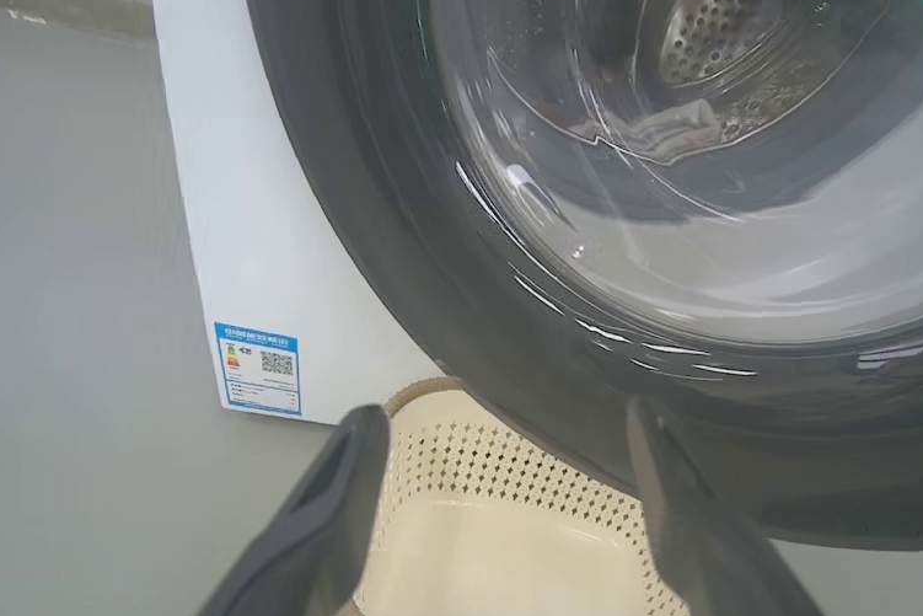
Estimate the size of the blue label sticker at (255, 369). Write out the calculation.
Real size: about 6.8 cm
Opposite edges: (221, 371), (298, 367)
Apparent size = sqrt((298 - 221)^2 + (371 - 367)^2) = 77 px
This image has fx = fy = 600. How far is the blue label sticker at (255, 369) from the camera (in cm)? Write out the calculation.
Depth = focal length * real size / apparent size = 600 * 6.8 / 77 = 53.0 cm
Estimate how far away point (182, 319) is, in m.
0.61
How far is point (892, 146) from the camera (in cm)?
38.9
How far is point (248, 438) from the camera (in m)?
0.55
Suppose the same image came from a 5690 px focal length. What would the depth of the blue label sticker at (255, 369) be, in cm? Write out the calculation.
Depth = focal length * real size / apparent size = 5690 * 6.8 / 77 = 502.5 cm
